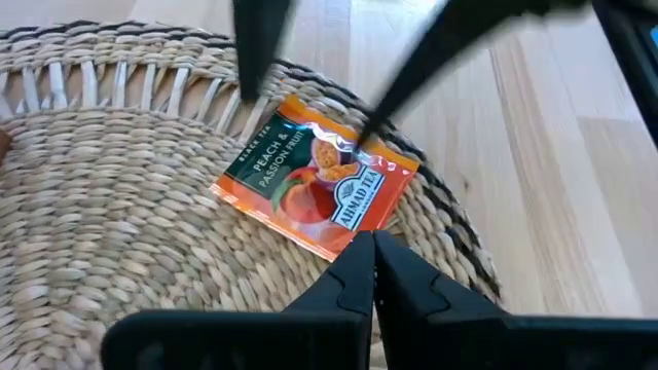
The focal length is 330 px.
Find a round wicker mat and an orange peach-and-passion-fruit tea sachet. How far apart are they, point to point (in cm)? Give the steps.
Round wicker mat: pixel (113, 195), depth: about 15.6 cm
Orange peach-and-passion-fruit tea sachet: pixel (313, 180), depth: about 16.3 cm
Offset across the image: about 9.4 cm
Depth offset = 16.3 - 15.6 = 0.7 cm
Straight-line distance = sqrt(offset across the image^2 + depth offset^2) = sqrt(9.4^2 + 0.7^2) = 9.4 cm
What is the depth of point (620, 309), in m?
0.153
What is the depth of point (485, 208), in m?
0.170
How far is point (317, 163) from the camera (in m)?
0.167
